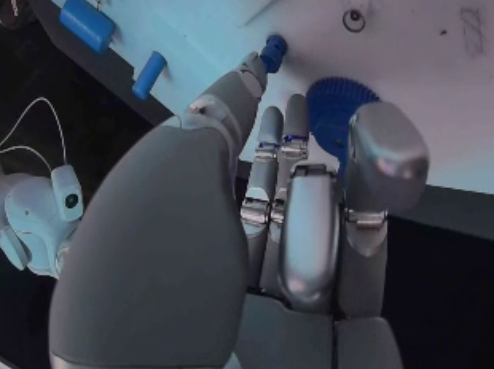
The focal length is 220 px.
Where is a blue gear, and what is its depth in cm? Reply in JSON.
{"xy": [341, 116], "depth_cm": 11.6}
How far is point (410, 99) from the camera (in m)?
0.087
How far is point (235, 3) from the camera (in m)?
0.105
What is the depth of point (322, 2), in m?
0.083
